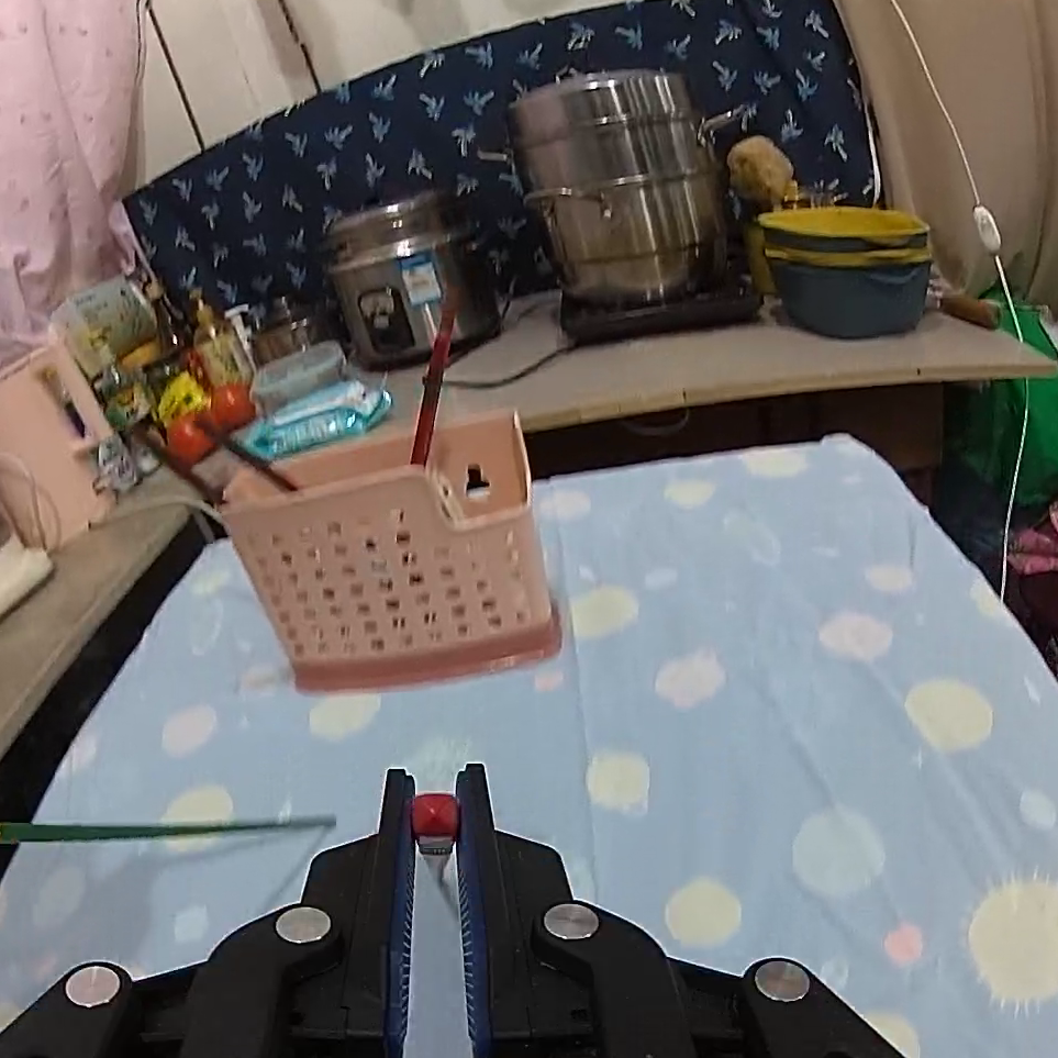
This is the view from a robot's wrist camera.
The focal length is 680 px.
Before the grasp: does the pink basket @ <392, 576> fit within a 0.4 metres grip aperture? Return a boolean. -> true
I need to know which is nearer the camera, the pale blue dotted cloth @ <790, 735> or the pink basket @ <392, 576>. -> the pale blue dotted cloth
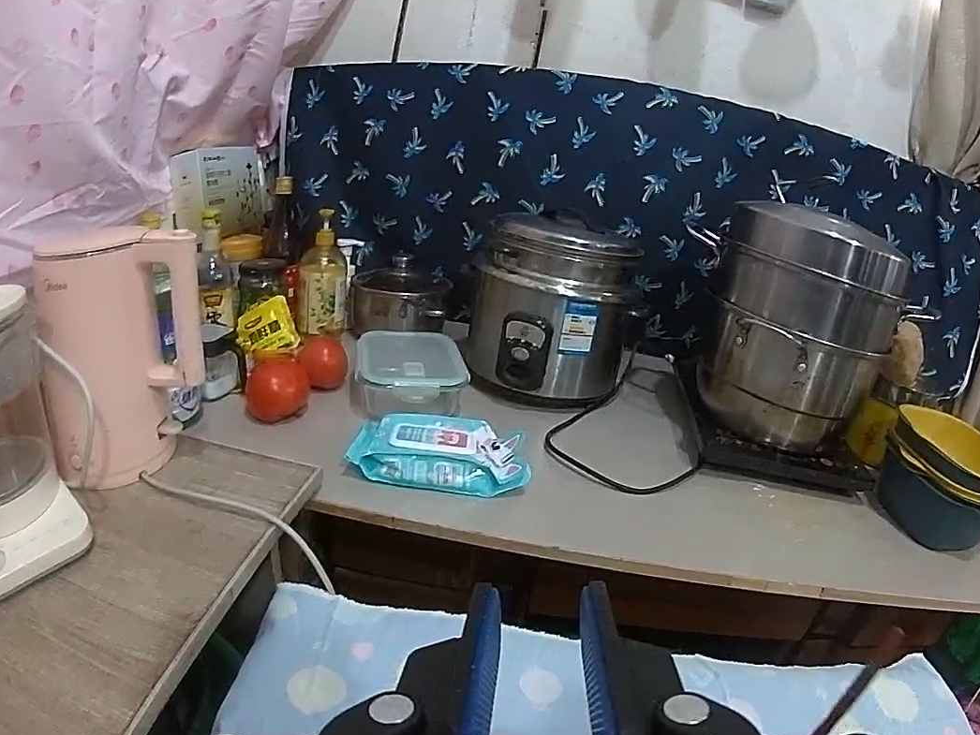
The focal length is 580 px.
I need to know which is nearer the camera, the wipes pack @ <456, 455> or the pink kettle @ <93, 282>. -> the pink kettle
